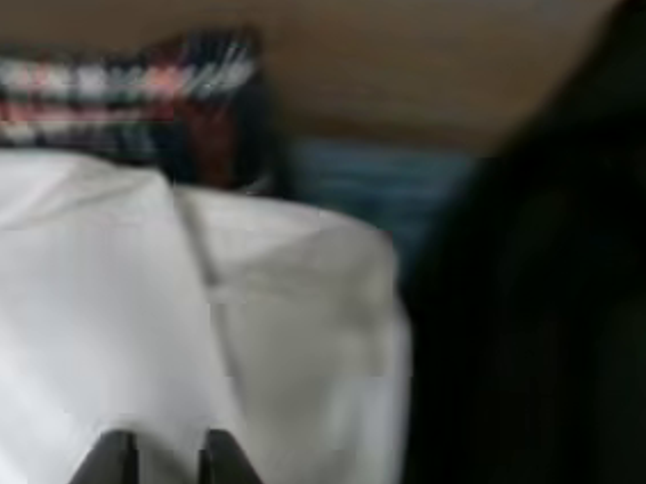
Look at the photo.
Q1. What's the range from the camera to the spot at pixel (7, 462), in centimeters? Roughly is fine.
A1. 11 cm.

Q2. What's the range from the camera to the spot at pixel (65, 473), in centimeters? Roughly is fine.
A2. 11 cm.

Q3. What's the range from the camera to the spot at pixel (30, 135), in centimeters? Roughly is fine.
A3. 12 cm.

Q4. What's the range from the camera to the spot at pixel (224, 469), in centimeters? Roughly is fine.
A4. 8 cm.

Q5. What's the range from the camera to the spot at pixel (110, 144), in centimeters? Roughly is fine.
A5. 13 cm.

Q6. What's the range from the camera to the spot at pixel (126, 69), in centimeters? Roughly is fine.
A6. 13 cm.

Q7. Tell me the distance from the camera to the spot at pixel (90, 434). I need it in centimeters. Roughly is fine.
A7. 11 cm.

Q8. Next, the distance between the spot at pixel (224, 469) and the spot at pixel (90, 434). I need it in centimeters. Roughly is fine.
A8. 4 cm.

